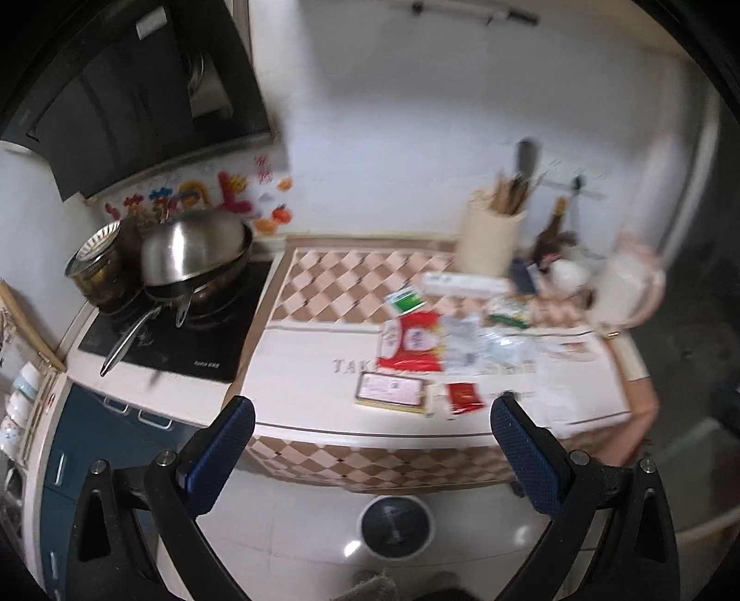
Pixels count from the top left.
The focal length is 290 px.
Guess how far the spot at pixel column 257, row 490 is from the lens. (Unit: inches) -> 37.4 in, roughly.
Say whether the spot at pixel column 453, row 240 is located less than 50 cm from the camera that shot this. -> No.
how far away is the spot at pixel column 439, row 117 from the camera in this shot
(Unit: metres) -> I'd estimate 0.540 m.
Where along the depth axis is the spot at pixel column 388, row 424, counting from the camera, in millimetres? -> About 453 mm from the camera.
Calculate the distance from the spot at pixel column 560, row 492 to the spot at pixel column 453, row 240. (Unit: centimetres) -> About 78.7 cm, straight-line.
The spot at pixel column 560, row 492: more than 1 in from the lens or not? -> Yes.
